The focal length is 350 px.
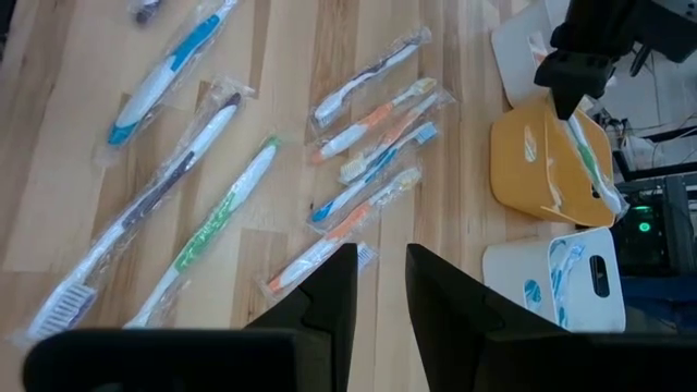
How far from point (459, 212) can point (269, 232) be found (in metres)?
0.235

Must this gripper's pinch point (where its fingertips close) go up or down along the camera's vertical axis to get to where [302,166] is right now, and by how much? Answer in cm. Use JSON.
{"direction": "up", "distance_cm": 4.4}

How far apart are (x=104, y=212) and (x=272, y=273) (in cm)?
11.3

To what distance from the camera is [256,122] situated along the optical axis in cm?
26.7

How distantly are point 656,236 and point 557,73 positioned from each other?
2.898 metres

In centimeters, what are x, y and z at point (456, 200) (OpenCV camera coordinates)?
(12.5, 0.4, 40.9)

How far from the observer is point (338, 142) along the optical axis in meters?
0.302

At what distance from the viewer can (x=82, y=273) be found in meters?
0.192

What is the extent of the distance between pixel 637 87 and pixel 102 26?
472.2 centimetres

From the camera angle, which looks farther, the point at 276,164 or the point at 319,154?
the point at 319,154

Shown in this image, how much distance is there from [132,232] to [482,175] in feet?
1.263

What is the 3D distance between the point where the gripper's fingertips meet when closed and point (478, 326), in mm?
50

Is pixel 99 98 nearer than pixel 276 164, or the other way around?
pixel 99 98

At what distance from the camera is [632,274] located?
8.181 feet

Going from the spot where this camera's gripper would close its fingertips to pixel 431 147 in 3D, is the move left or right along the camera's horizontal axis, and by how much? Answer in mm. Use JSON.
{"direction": "right", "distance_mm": 82}

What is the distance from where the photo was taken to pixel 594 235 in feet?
1.562

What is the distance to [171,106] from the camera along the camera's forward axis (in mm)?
232

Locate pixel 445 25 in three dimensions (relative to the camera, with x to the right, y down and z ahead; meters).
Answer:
(0.122, -0.214, 0.440)

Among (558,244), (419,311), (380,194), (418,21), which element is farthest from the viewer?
(558,244)

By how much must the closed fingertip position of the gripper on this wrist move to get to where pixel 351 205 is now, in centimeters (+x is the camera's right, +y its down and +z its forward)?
(-0.8, -1.2, 19.5)

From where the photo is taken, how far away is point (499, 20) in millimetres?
529

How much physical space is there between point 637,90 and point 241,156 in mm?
4634

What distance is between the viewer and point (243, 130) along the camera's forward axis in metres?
0.260

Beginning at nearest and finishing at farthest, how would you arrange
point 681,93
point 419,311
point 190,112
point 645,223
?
point 419,311, point 190,112, point 645,223, point 681,93

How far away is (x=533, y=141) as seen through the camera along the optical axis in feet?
1.373

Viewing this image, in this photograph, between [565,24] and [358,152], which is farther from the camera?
[565,24]

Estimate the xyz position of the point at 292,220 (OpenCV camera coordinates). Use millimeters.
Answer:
(-44, 18, 275)
